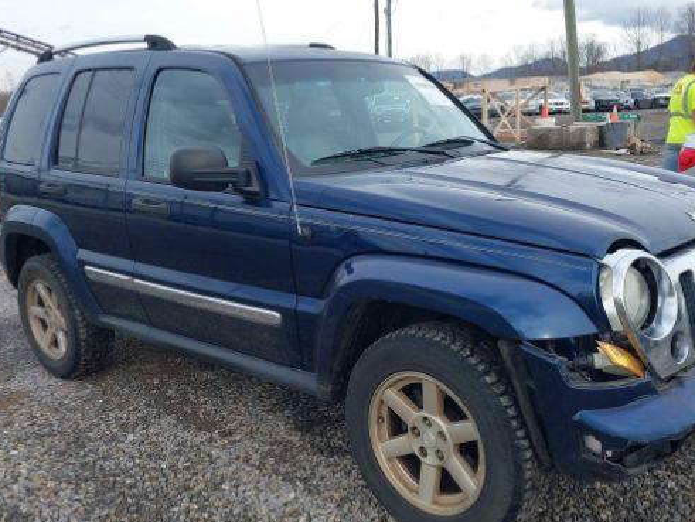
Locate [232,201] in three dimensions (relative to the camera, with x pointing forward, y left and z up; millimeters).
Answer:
(3262, 498, 259)

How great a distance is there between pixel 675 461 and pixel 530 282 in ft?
4.62

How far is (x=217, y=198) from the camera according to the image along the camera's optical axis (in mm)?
3332

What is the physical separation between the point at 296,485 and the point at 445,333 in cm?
114

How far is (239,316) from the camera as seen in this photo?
3356mm

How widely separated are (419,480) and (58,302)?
273 centimetres

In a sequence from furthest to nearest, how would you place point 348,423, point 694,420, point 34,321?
1. point 34,321
2. point 348,423
3. point 694,420

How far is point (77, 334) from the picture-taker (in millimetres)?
4446

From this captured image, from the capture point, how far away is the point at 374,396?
2.81 metres

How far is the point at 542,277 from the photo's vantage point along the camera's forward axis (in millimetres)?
2377

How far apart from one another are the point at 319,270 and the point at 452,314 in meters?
0.69

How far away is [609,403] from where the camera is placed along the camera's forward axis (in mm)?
2283

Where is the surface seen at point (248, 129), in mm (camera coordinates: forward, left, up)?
(3248, 428, 570)

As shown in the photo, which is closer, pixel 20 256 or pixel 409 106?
pixel 409 106

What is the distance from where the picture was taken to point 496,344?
101 inches

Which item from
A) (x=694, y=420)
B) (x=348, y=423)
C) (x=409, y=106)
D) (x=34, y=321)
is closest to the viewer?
(x=694, y=420)

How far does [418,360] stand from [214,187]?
3.89 feet

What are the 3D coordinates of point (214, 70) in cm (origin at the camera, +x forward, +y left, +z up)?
(347, 61, 88)

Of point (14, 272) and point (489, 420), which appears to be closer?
point (489, 420)

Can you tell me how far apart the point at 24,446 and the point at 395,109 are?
100 inches

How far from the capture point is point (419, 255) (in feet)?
8.68

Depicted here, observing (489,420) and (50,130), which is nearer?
(489,420)

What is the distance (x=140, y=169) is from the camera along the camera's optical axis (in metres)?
3.76
